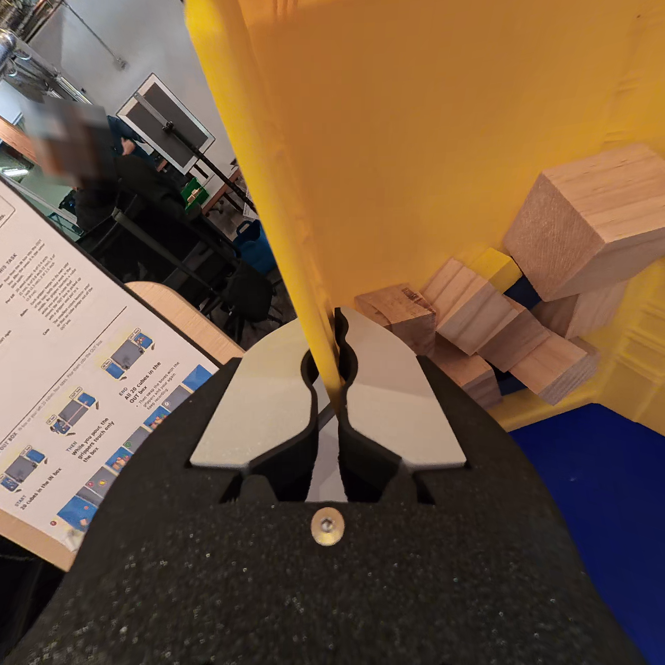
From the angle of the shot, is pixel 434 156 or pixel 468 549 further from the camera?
pixel 434 156

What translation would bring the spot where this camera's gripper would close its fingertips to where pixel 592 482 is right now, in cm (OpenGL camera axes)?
(22.6, -13.9, -9.8)

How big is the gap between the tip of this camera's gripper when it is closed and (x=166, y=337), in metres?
0.24

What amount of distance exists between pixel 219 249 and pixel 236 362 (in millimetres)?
1568

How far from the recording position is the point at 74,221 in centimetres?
426.6

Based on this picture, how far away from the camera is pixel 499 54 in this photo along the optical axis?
5.11 inches

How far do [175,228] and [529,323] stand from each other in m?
1.53

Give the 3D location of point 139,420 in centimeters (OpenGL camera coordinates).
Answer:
(-21.6, -9.8, -31.1)

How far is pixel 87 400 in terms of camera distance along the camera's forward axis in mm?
301

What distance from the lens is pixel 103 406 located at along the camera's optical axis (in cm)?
30.4

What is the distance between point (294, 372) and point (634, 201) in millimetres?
169

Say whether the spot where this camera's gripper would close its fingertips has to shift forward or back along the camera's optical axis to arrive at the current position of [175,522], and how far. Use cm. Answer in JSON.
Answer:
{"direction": "back", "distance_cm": 9.0}

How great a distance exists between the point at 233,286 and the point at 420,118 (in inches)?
56.03

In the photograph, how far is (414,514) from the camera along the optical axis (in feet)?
0.17

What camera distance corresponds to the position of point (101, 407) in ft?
1.00

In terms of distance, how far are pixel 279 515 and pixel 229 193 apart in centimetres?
392.8

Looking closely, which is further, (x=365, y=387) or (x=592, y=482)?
(x=592, y=482)

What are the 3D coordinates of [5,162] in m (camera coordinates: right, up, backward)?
(-4.608, 2.388, -3.930)

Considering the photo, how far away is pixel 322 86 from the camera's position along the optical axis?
12.2 centimetres

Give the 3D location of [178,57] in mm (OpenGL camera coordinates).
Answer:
(-2499, 4450, -4518)

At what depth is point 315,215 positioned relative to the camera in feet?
0.49

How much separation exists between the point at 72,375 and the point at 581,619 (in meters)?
0.40

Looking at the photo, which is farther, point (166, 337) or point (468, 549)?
point (166, 337)

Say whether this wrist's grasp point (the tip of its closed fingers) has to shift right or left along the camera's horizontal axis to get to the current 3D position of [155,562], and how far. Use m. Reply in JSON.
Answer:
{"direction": "left", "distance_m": 0.027}

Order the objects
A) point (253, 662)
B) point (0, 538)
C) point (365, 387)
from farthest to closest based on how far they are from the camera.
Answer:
point (0, 538), point (365, 387), point (253, 662)

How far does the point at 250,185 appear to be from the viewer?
61 mm

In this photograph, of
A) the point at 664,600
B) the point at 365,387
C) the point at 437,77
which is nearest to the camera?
the point at 365,387
